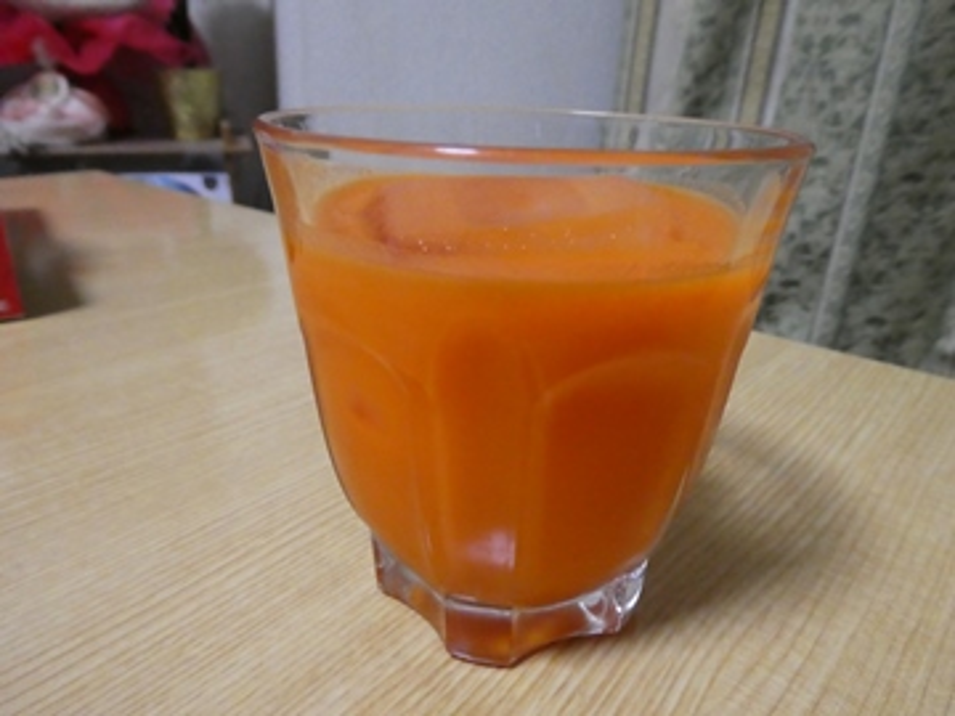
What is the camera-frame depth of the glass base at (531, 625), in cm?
14.6
